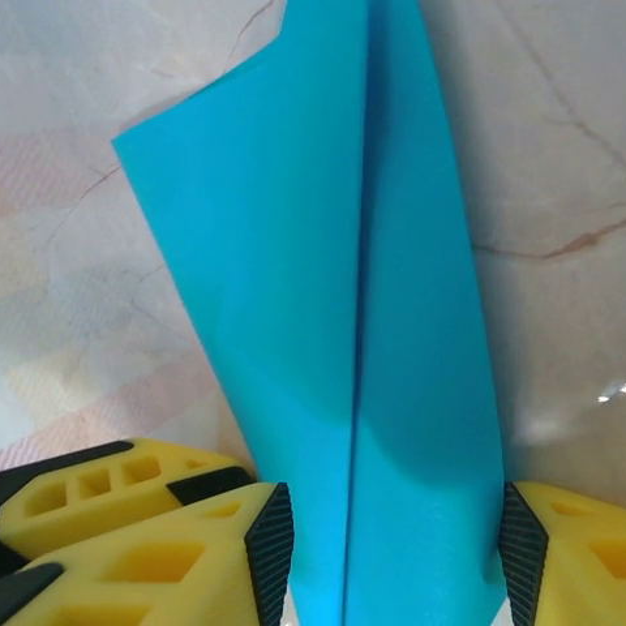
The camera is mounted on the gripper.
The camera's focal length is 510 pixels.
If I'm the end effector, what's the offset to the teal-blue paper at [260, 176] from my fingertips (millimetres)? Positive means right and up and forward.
[-25, +53, +30]
